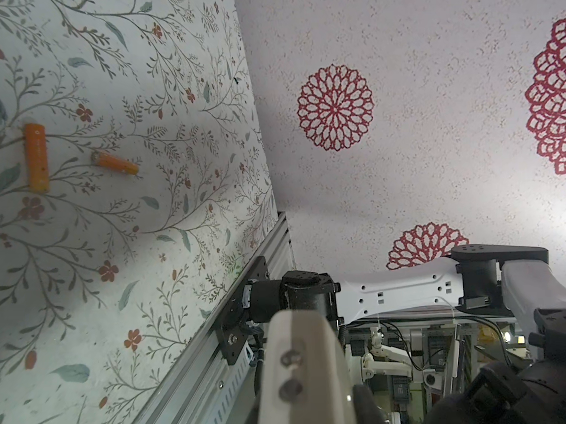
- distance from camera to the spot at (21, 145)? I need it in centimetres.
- 23.0 cm
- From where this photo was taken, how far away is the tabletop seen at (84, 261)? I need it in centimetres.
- 26.2 cm
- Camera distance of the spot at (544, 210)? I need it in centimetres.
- 65.3 cm
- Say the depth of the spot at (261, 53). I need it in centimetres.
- 71.1 cm
